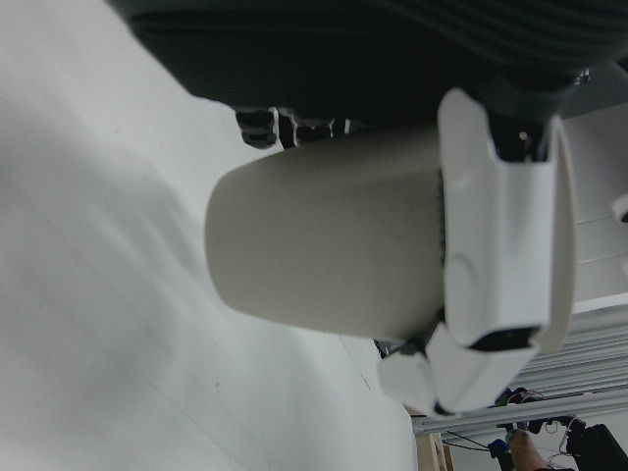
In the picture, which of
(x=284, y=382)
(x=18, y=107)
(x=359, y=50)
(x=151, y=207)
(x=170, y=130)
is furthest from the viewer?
(x=284, y=382)

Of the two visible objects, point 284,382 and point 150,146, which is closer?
point 150,146

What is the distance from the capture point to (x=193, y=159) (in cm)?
35.0

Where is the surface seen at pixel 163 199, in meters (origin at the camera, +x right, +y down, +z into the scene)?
(-0.100, -0.022, 0.297)

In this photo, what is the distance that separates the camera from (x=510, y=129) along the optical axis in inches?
2.94

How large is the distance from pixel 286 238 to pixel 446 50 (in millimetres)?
62

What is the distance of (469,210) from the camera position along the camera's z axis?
0.081 m

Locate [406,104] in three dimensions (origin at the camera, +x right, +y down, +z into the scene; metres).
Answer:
(0.019, -0.027, 0.095)

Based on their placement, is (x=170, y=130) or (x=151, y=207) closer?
(x=151, y=207)

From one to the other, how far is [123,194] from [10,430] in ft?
0.434

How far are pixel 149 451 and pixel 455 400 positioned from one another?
19.2 centimetres

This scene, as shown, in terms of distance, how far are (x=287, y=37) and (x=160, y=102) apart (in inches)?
10.63

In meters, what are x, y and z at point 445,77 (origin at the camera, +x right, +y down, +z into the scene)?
(0.025, -0.030, 0.086)

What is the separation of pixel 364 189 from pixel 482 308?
0.041 meters

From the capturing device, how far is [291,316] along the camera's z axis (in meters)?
0.130

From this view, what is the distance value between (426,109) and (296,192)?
0.041m

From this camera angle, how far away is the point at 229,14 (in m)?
0.076

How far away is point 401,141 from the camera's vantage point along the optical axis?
0.110 metres

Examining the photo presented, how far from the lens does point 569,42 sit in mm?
62

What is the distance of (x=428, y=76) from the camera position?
8.6cm

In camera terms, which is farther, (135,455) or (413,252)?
(135,455)

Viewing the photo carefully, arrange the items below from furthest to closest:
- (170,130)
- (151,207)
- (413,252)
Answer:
1. (170,130)
2. (151,207)
3. (413,252)

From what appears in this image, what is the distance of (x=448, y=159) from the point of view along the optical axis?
0.084m
